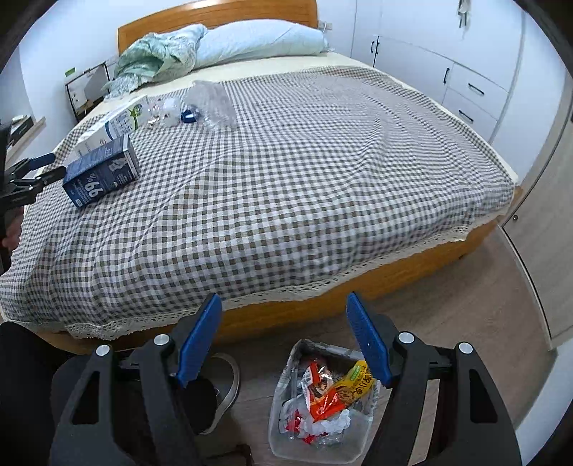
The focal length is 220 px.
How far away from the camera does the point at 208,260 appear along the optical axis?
0.746 feet

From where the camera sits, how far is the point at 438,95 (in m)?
0.96

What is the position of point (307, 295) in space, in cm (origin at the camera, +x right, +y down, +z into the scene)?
(3.0, 7.8, 29.2)

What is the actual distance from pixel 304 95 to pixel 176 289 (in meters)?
0.57

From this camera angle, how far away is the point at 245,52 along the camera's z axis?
3.089 feet

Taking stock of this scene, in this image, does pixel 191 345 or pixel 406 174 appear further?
pixel 406 174

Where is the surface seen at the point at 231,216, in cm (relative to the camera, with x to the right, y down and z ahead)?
(-6.1, -2.4, 24.7)

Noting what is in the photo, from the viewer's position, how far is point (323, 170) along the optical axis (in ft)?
1.00

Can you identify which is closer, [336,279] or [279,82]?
[336,279]

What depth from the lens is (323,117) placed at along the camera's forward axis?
0.42 m

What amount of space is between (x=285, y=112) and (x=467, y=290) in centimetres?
88.9

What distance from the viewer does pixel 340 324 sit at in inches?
23.21

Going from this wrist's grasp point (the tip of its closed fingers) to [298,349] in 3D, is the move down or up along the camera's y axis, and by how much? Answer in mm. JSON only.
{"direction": "down", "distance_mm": 204}

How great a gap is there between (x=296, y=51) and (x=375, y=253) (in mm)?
1389

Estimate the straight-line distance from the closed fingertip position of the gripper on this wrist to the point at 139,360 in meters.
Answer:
0.09

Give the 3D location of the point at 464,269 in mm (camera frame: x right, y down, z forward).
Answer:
(748, 130, 689)

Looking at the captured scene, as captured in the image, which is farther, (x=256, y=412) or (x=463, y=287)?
(x=463, y=287)

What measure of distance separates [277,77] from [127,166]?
2.045ft

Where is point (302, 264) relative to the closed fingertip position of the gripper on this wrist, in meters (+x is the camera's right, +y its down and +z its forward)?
(0.020, -0.006, 0.128)

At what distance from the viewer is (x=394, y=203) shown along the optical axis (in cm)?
27.4

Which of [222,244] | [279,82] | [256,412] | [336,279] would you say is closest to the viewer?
[222,244]

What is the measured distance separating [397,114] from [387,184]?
357 millimetres

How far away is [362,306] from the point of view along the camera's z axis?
0.324 feet

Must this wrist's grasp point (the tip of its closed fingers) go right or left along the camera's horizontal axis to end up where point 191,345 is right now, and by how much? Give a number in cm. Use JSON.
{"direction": "left", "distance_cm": 3.8}

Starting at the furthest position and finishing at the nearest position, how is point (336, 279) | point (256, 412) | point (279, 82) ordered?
point (279, 82), point (256, 412), point (336, 279)

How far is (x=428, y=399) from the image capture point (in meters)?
0.42

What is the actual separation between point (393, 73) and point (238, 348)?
2063 millimetres
